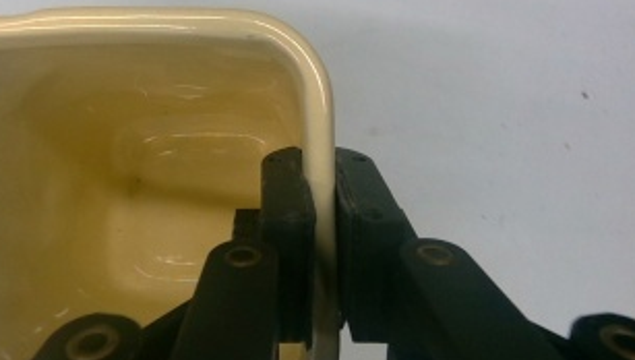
less depth (pixel 563,253 vs pixel 96,118)	pixel 96,118
which farther pixel 487,63 vs pixel 104,207	pixel 487,63
pixel 348,19 range from camera	21.4 centimetres
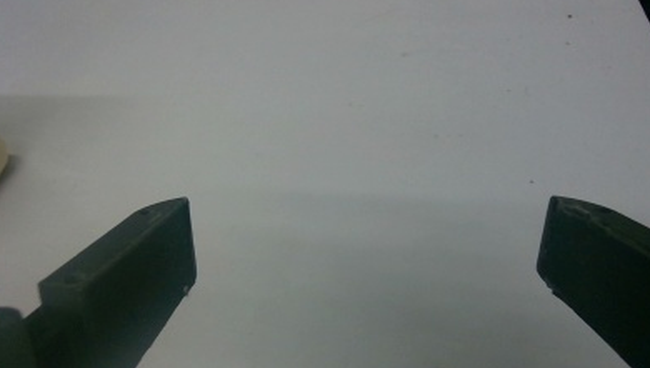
less depth (pixel 380,177 vs pixel 52,112)	pixel 380,177
which farther pixel 227,85 vs pixel 524,265	pixel 227,85
pixel 420,14 range from camera	25.5 centimetres
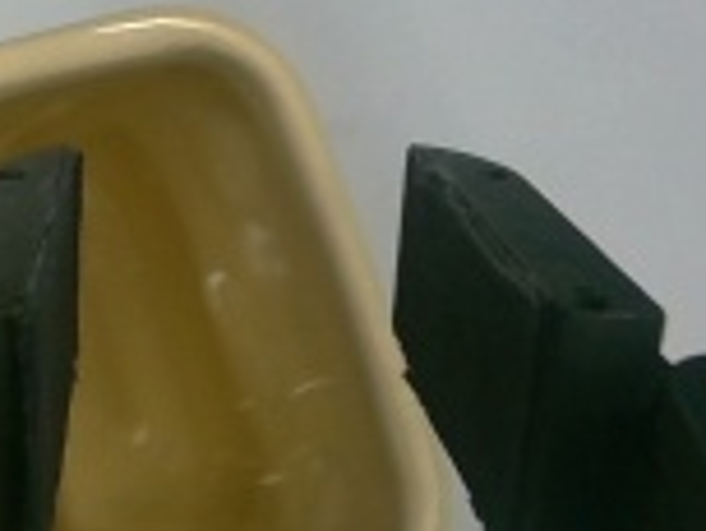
which farther pixel 625,450 vs pixel 306,43	pixel 306,43
pixel 551,385 range from camera	8.0 centimetres
